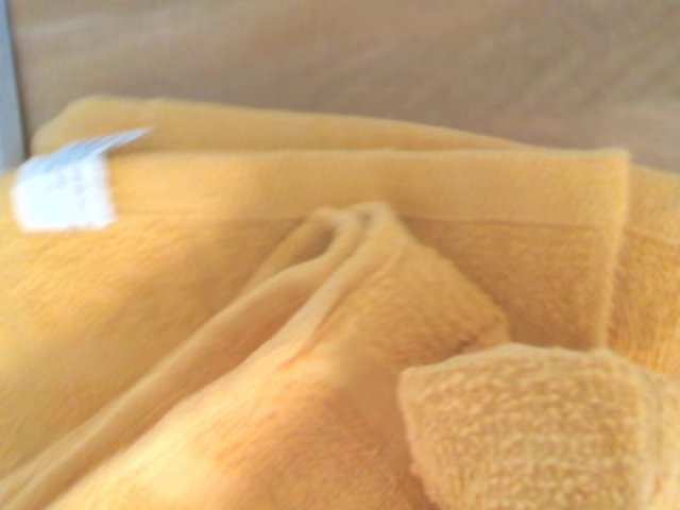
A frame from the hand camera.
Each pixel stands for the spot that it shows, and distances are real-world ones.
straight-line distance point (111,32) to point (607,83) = 15.7 cm
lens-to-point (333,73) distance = 20.3 cm
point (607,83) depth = 20.1 cm
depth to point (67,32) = 20.4 cm
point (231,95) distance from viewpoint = 20.3 cm
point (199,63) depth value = 20.4 cm
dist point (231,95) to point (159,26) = 3.1 cm
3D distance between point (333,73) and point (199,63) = 4.3 cm
